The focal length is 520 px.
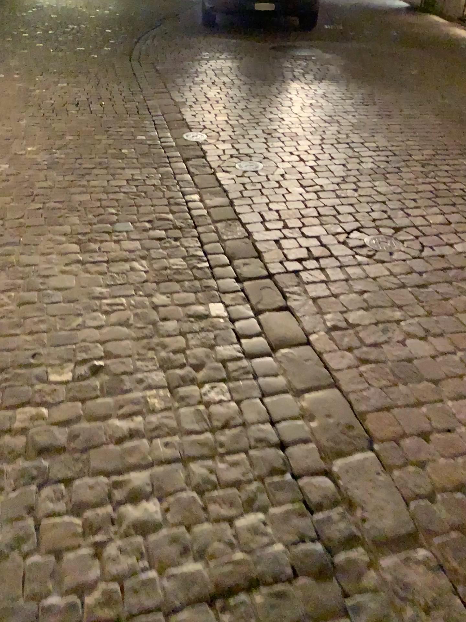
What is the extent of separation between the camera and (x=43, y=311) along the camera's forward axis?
204cm

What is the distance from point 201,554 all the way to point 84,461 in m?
0.43

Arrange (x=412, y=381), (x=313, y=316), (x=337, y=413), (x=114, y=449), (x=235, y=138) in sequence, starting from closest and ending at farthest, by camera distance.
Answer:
(x=114, y=449) < (x=337, y=413) < (x=412, y=381) < (x=313, y=316) < (x=235, y=138)

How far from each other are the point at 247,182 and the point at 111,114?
1.81m

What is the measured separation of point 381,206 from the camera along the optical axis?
3.03m

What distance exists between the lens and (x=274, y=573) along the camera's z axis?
4.03ft

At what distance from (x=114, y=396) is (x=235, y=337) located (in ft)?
1.72

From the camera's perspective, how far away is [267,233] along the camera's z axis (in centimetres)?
271

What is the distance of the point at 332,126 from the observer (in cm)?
436

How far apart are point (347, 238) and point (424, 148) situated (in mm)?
1776

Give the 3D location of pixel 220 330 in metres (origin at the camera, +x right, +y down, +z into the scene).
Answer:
(-0.04, 0.10, 2.02)

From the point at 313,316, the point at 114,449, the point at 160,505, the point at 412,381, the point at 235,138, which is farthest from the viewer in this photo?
the point at 235,138

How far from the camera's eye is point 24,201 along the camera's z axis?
290 centimetres

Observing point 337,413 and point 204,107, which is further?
point 204,107

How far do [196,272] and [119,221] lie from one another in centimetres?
66

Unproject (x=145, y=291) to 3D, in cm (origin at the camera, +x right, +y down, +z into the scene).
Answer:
(-37, -5, 220)

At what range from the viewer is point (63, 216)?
2.77m

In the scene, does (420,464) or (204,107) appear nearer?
(420,464)

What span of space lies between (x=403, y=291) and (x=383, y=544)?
1.23 meters

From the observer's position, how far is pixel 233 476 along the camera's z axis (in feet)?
4.75

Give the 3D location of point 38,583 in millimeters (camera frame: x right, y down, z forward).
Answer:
(-441, 636, 1178)

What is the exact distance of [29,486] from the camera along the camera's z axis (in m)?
1.39
